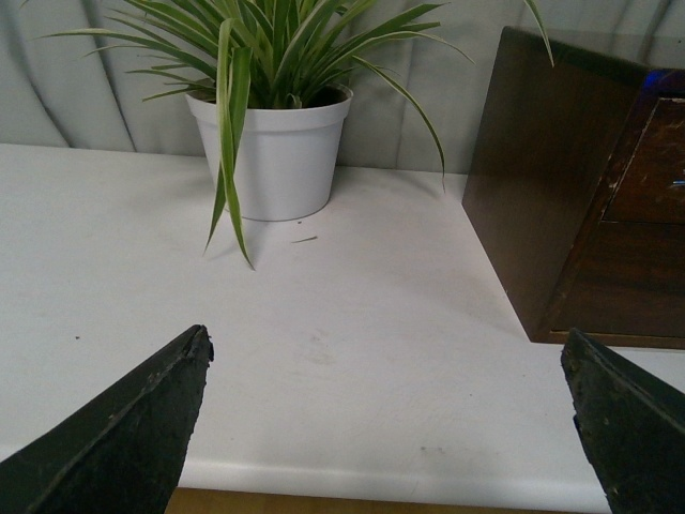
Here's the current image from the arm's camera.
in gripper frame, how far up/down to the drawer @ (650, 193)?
down by 3.0 centimetres
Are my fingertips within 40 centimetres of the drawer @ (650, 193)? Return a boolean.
true
